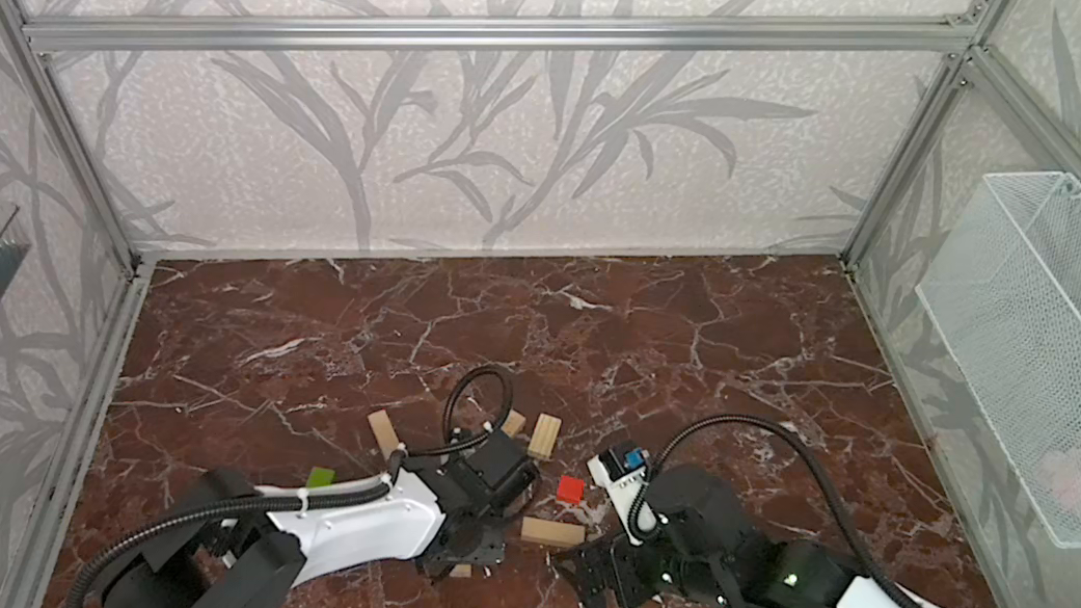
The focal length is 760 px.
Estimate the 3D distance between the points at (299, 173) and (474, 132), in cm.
27.2
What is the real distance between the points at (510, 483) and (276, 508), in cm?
28.9
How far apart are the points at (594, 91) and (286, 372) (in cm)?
58.7
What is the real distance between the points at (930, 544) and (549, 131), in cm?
73.0
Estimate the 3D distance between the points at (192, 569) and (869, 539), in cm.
80.9
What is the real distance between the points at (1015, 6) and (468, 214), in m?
0.753
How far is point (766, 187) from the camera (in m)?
1.198
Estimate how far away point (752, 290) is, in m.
1.205
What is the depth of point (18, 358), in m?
0.995
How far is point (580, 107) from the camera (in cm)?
108.1
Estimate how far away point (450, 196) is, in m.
1.204
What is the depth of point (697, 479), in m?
0.631
